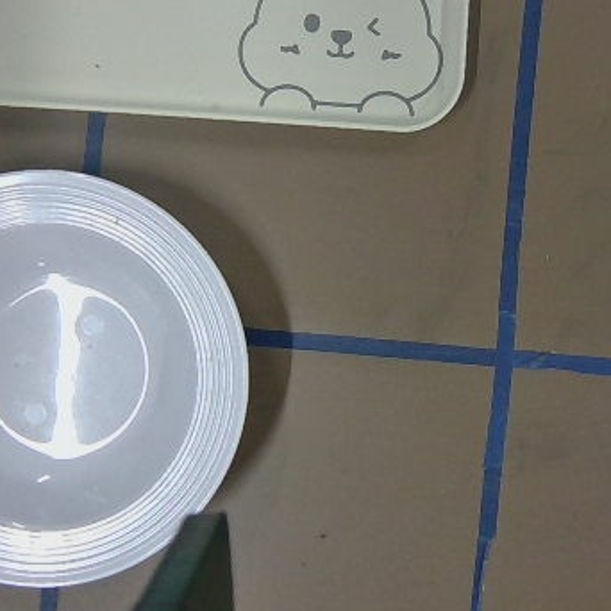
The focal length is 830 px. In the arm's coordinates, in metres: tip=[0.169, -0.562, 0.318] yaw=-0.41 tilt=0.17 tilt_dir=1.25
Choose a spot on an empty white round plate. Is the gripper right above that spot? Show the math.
Empty white round plate: at (38, 424)
Going straight down, the gripper lands at: (449, 371)
Offset right in the picture ≈ -0.235 m
Offset up in the picture ≈ -0.027 m
Picture right, in the arm's axes = (cos(yaw), sin(yaw)) = (cos(-0.41), sin(-0.41)) = (0.917, -0.399)
Picture up, in the arm's axes = (-sin(yaw), cos(yaw)) = (0.399, 0.917)
Move = offset right * picture right + offset up * picture up = -0.235 * (0.917, -0.399) + (-0.027) * (0.399, 0.917) = (-0.226, 0.069) m
Target = tip + move = (0.169, -0.562) + (-0.226, 0.069) = (-0.057, -0.493) m
Length of the move = sqrt((-0.226)^2 + 0.069^2) = 0.236 m
Lined up (within 0.02 m)? 0.236 >= 0.02, so no
